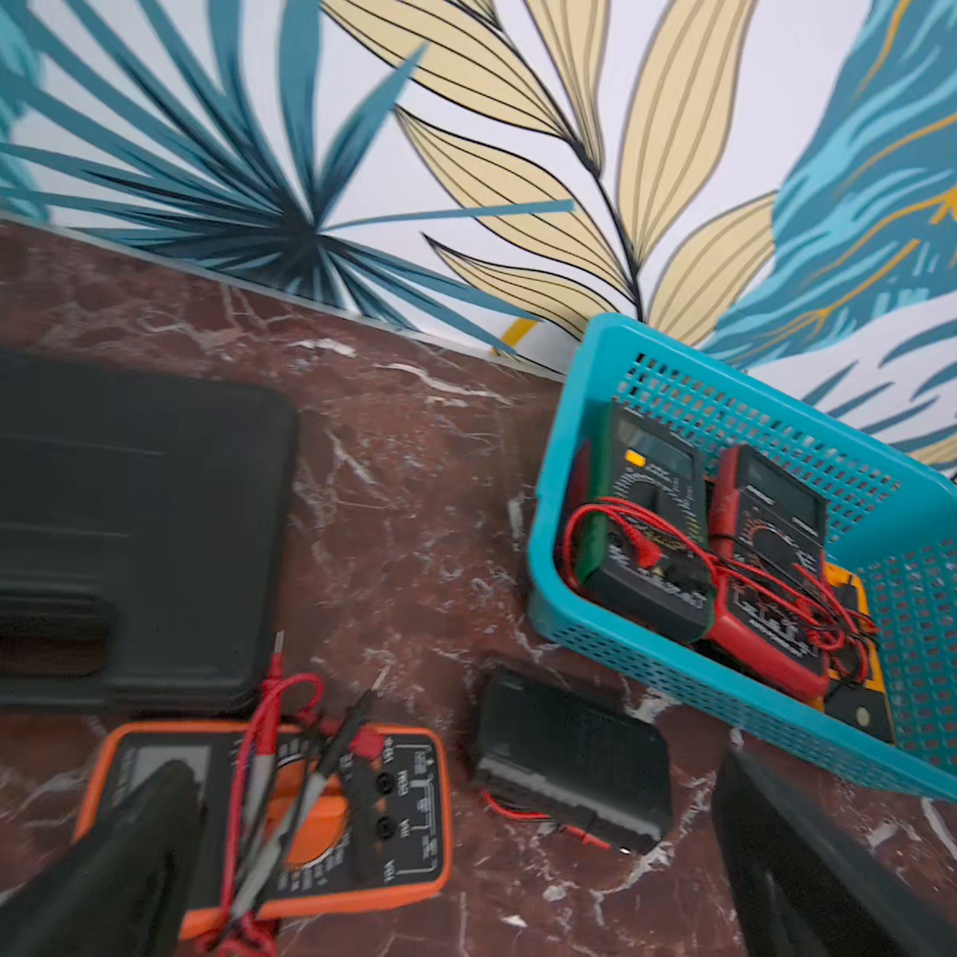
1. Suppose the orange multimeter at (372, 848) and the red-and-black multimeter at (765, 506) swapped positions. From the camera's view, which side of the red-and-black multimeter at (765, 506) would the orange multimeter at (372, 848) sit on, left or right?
right
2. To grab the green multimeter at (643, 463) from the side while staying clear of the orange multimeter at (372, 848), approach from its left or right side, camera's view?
right
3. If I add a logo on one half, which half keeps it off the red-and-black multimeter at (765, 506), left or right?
left
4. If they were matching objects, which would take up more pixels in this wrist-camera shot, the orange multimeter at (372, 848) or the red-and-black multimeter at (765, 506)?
the orange multimeter
